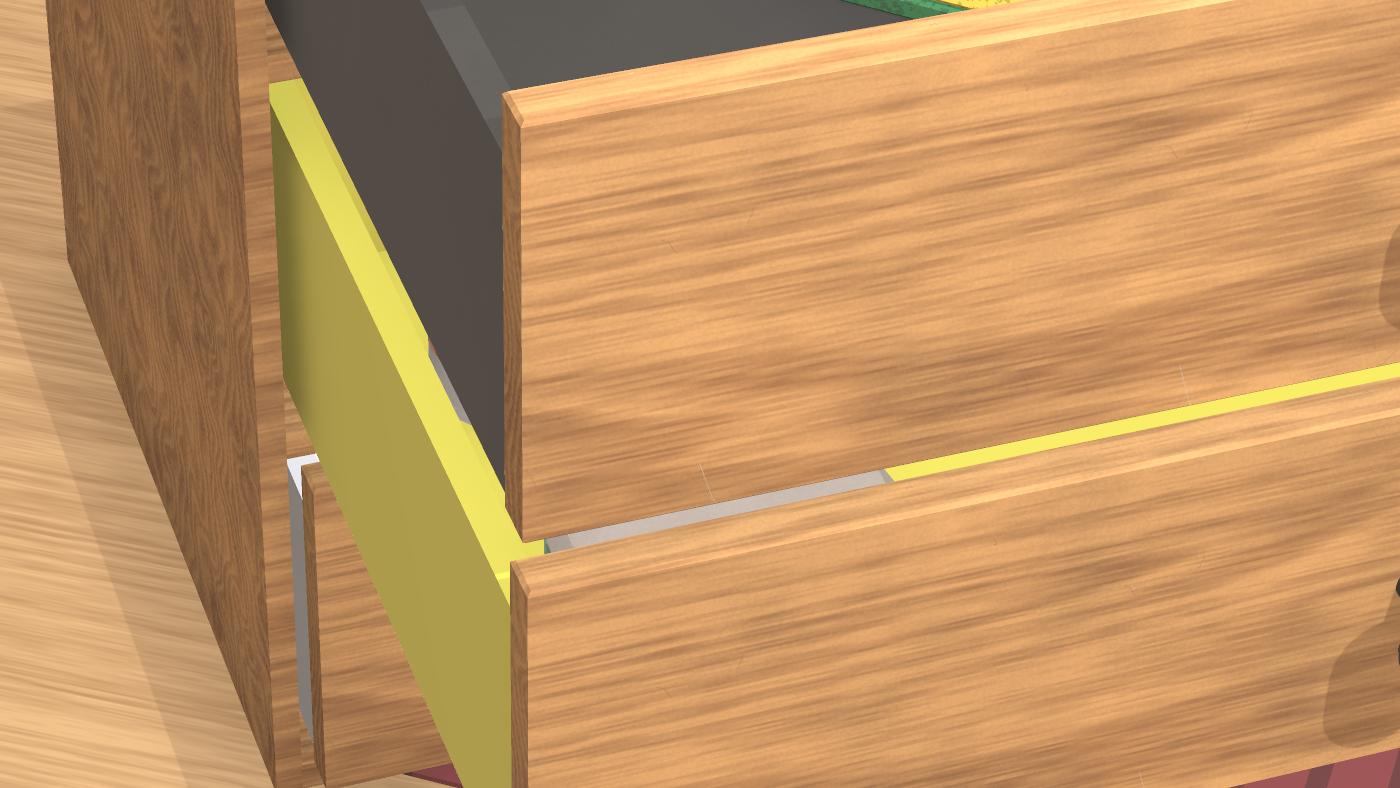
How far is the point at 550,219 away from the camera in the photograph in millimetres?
815

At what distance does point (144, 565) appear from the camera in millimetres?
1217

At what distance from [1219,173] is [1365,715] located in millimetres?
168

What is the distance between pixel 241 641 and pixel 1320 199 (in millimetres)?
385

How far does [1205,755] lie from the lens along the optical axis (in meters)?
0.967

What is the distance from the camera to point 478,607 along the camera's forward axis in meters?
0.922

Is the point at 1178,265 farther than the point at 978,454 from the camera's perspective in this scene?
No

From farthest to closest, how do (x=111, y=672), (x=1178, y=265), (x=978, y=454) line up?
1. (x=111, y=672)
2. (x=978, y=454)
3. (x=1178, y=265)

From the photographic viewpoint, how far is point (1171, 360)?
89.3 cm

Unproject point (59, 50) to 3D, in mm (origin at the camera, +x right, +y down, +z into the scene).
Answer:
(-189, -101, 1262)

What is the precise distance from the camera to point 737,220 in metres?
0.831

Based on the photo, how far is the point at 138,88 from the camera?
1.140 m

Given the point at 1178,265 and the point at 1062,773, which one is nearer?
the point at 1178,265

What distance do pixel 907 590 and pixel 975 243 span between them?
0.087 metres

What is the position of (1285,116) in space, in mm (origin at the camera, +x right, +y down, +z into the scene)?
(118, -56, 863)

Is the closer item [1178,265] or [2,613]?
[1178,265]

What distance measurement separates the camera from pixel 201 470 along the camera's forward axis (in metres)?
1.161

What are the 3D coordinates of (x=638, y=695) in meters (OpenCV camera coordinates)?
(-0.013, 0.063, 0.895)

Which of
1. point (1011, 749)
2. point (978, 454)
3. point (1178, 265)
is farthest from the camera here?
point (978, 454)

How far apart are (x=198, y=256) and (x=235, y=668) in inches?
5.12

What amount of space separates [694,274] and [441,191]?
7.2cm

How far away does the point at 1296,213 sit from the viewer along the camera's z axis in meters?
0.880

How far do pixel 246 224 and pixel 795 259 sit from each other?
0.740 feet
